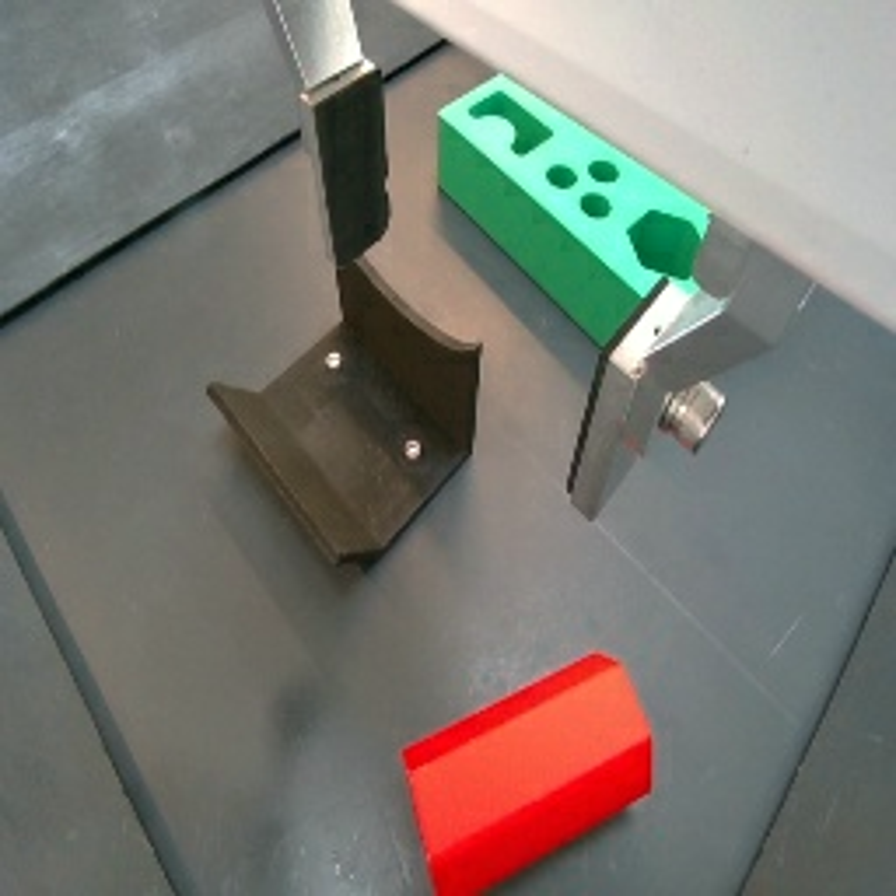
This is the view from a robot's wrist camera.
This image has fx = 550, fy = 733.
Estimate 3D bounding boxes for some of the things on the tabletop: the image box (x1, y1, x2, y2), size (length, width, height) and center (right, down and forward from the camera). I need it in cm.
black plastic bracket: [206, 262, 483, 564]; [11.8, 10.5, 6.1]; [-6.2, -1.7, 31.8] cm

